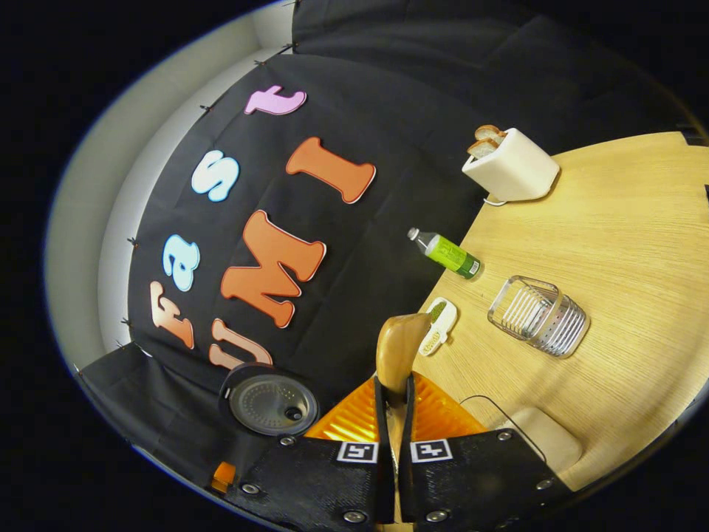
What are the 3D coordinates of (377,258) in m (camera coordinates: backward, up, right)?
(-0.769, 0.029, 0.073)

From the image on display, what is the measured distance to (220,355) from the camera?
2.785 ft

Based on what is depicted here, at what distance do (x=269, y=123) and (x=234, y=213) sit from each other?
403 mm

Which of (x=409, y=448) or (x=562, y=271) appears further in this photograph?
(x=562, y=271)

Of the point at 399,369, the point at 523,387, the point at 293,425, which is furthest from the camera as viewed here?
the point at 293,425

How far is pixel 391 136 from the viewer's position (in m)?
0.69

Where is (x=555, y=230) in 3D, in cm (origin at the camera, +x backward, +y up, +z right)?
(-31.0, 8.0, 36.4)

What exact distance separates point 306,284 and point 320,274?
62mm

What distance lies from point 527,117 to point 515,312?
800mm

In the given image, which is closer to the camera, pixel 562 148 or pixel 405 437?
pixel 405 437

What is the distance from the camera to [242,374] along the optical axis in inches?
14.83

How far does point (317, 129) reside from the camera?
0.70 metres

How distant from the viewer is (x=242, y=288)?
0.78 m

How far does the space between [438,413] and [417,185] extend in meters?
0.77

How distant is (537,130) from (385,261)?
801 millimetres

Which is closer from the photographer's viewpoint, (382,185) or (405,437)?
(405,437)

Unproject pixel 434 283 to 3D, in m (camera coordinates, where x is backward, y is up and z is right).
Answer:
(-0.781, -0.069, 0.277)

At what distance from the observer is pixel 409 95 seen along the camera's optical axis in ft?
2.12

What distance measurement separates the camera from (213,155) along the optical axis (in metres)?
0.71

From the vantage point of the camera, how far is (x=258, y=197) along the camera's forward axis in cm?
73.8

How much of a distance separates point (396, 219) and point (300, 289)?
0.42m

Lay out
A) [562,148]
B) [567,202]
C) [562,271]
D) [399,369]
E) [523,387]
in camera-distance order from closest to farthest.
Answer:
[399,369] < [523,387] < [562,271] < [567,202] < [562,148]

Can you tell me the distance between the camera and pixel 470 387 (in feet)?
1.09
